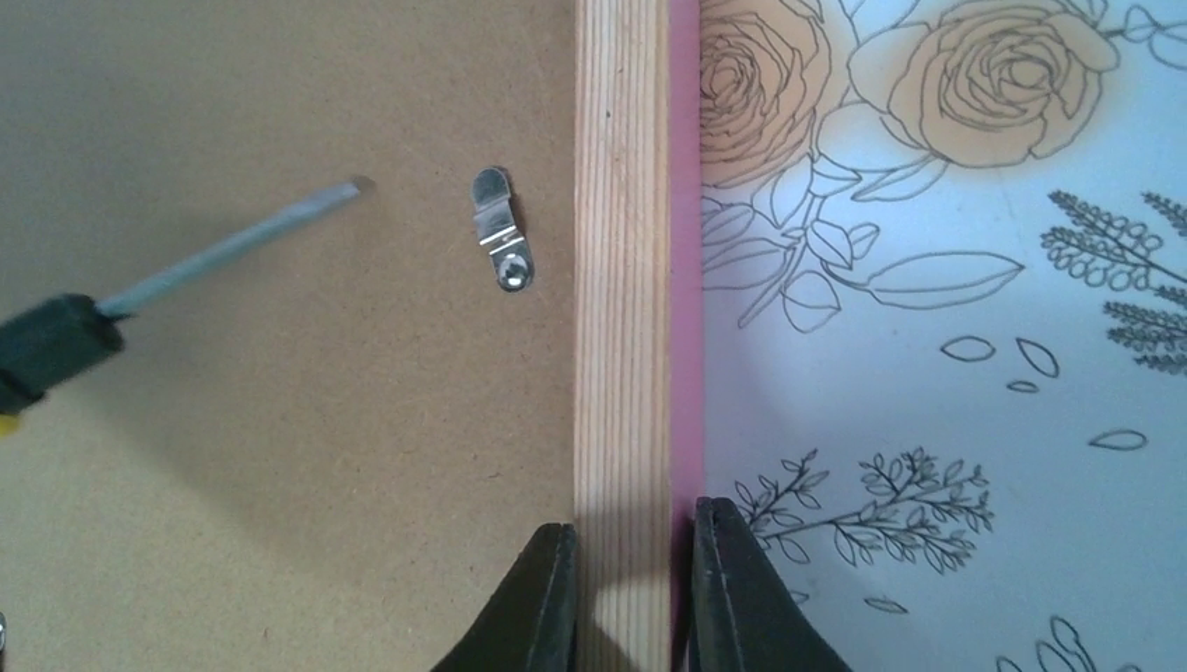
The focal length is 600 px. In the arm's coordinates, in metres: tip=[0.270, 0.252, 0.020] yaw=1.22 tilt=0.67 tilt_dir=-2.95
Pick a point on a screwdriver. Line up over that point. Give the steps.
Screwdriver: at (59, 339)
Spot straight below the gripper: (608, 555)
Gap right in the picture ≈ -0.081 m
Gap up in the picture ≈ 0.035 m
Picture right, in the arm's axes = (cos(yaw), sin(yaw)) = (cos(1.22), sin(1.22)) = (0.344, 0.939)
Picture up, in the arm's axes = (-sin(yaw), cos(yaw)) = (-0.939, 0.344)
Move = gap right × picture right + gap up × picture up = -0.081 × (0.344, 0.939) + 0.035 × (-0.939, 0.344) = (-0.061, -0.064) m
New position = tip + move = (0.270, 0.252) + (-0.061, -0.064) = (0.209, 0.188) m
Length of the move = √((-0.061)² + (-0.064)²) = 0.088 m
Lined up to begin with (within 0.02 m)? 0.088 ≥ 0.02, so no
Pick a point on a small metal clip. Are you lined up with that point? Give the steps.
Small metal clip: at (500, 237)
Spot straight below the gripper: (608, 555)
Gap right in the picture ≈ -0.020 m
Gap up in the picture ≈ 0.054 m
Picture right, in the arm's axes = (cos(yaw), sin(yaw)) = (cos(1.22), sin(1.22)) = (0.344, 0.939)
Picture up, in the arm's axes = (-sin(yaw), cos(yaw)) = (-0.939, 0.344)
Move = gap right × picture right + gap up × picture up = -0.020 × (0.344, 0.939) + 0.054 × (-0.939, 0.344) = (-0.058, 0.000) m
New position = tip + move = (0.270, 0.252) + (-0.058, 0.000) = (0.212, 0.252) m
Length of the move = √((-0.058)² + 0.000²) = 0.058 m
Lined up (within 0.02 m)? 0.058 ≥ 0.02, so no
